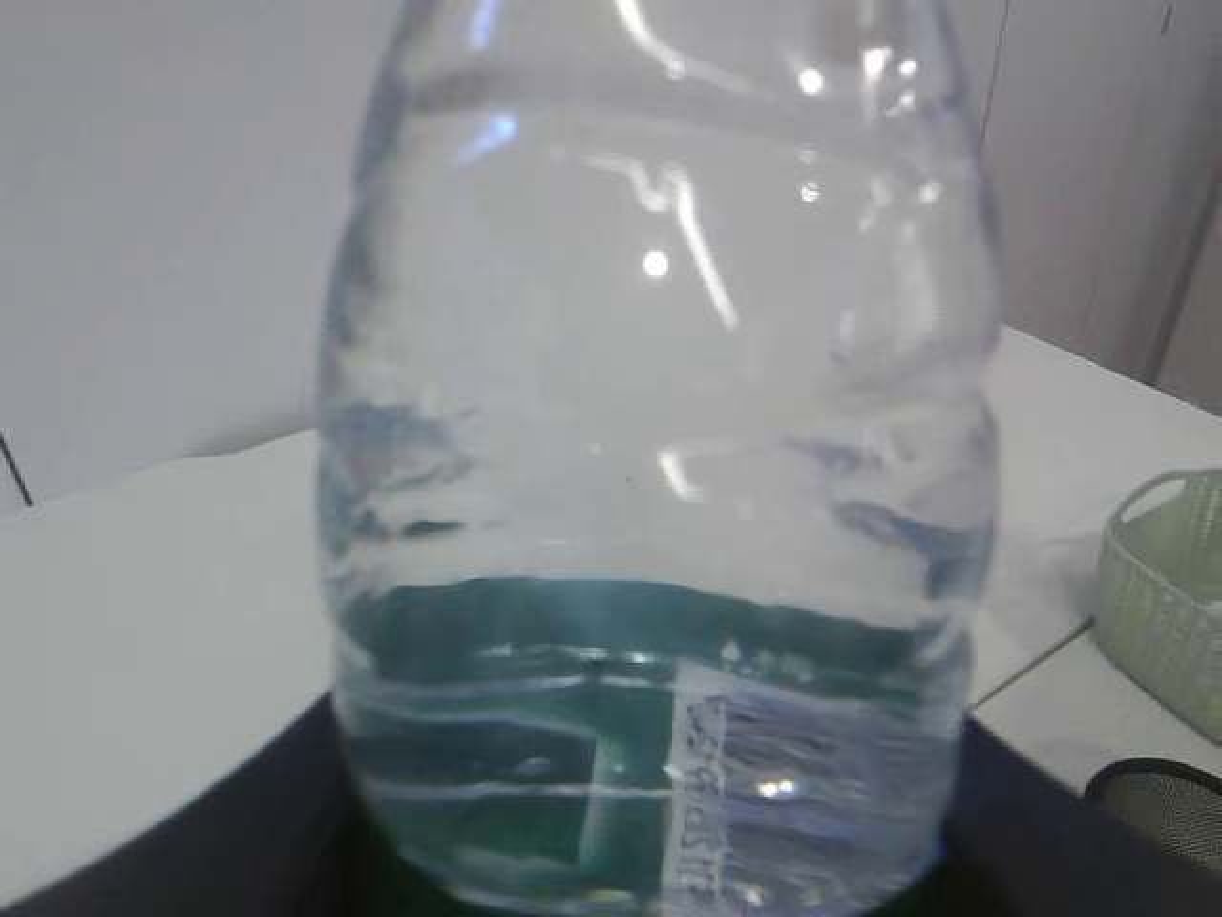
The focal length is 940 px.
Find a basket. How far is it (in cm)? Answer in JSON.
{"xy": [1165, 602], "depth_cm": 55.9}
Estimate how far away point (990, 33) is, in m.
1.203
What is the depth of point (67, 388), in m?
0.758
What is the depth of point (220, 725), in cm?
59.2
